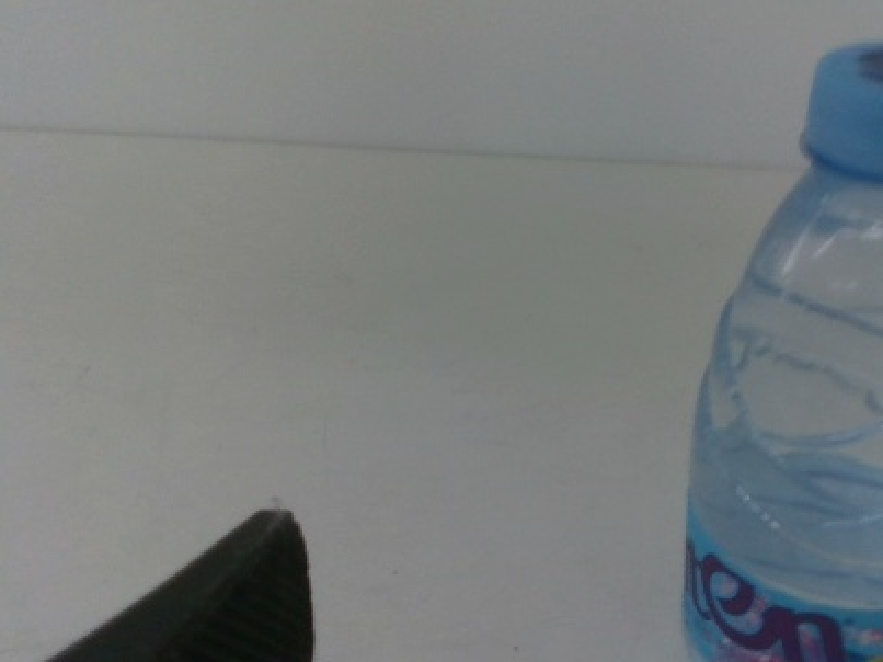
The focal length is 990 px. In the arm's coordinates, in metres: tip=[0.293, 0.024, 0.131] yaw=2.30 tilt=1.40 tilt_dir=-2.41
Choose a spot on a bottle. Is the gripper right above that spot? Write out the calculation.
Bottle: at (853, 408)
Where the gripper would land: below the picture
Error right in the picture ≈ 0.049 m
Error up in the picture ≈ 0.069 m
Picture right, in the arm's axes = (cos(yaw), sin(yaw)) = (cos(2.30), sin(2.30)) = (-0.666, 0.746)
Picture up, in the arm's axes = (-sin(yaw), cos(yaw)) = (-0.746, -0.666)
Move = error right · picture right + error up · picture up = 0.049 · (-0.666, 0.746) + 0.069 · (-0.746, -0.666) = (-0.084, -0.009) m
Target = tip + move = (0.293, 0.024) + (-0.084, -0.009) = (0.209, 0.015) m
Distance to move = √((-0.084)² + (-0.009)²) = 0.084 m
Lined up (within 0.02 m)? 0.084 ≥ 0.02, so no
